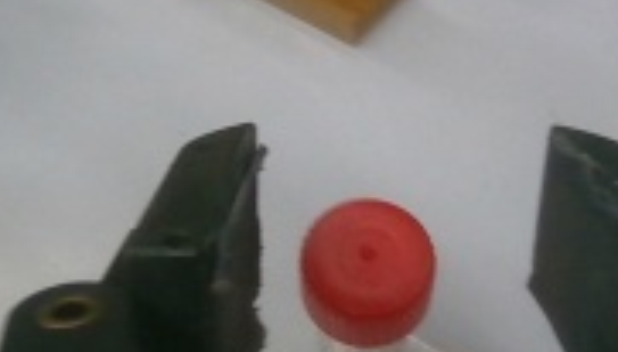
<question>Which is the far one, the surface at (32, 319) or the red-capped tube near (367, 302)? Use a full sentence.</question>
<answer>Of the surface at (32, 319) and the red-capped tube near (367, 302), the one sitting further away is the red-capped tube near (367, 302).</answer>
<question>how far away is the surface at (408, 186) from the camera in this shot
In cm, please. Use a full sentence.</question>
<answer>The surface at (408, 186) has a depth from the camera of 26.9 centimetres.</answer>
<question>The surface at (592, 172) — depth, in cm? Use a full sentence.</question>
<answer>The picture puts the surface at (592, 172) at a depth of 8.8 centimetres.</answer>
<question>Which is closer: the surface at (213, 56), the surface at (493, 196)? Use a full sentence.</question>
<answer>Out of the surface at (213, 56) and the surface at (493, 196), closest to the camera is the surface at (493, 196).</answer>
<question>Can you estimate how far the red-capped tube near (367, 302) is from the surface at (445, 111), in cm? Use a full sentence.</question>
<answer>The estimated distance from the red-capped tube near (367, 302) to the surface at (445, 111) is 19.0 centimetres.</answer>
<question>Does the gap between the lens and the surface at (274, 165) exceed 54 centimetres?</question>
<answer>No</answer>
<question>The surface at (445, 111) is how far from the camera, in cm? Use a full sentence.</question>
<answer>The camera is separated from the surface at (445, 111) by 28.8 centimetres.</answer>
